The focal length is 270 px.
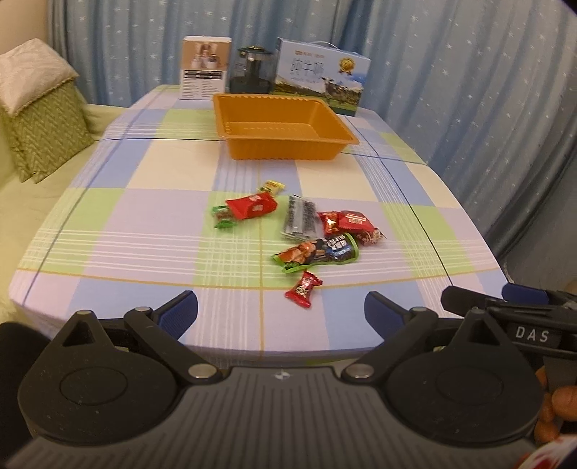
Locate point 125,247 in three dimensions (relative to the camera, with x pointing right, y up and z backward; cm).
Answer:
(-20.0, -2.4, -30.5)

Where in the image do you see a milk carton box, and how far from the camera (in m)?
[321,77], 0.696 m

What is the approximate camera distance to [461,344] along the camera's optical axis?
0.061 m

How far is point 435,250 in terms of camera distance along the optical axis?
398 millimetres

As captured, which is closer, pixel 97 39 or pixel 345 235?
pixel 345 235

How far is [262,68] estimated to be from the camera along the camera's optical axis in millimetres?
679

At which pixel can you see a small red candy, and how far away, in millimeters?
[304, 289], 292 millimeters

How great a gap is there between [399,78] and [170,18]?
37.74 inches

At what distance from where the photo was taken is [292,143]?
0.471 meters

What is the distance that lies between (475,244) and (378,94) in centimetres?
72.3

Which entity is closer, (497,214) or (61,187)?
(61,187)

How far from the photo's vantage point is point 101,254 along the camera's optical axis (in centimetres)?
28.7

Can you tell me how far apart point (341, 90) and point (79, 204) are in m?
0.738

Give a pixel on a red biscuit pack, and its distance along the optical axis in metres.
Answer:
[352, 221], 0.362 metres

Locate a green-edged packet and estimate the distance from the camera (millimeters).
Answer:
(317,253), 328 millimeters

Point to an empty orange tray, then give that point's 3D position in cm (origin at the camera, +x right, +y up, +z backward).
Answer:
(281, 144), at (0.1, 15.1, -46.9)

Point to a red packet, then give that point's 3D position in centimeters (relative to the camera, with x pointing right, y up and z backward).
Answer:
(252, 206), at (-3.9, 3.0, -36.9)

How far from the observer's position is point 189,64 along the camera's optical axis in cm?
61.5

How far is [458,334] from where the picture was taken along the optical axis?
0.225 ft

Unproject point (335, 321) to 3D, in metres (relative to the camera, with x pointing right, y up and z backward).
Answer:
(0.061, -0.104, -0.285)

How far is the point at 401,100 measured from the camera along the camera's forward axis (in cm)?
88.4

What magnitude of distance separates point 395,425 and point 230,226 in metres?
0.338
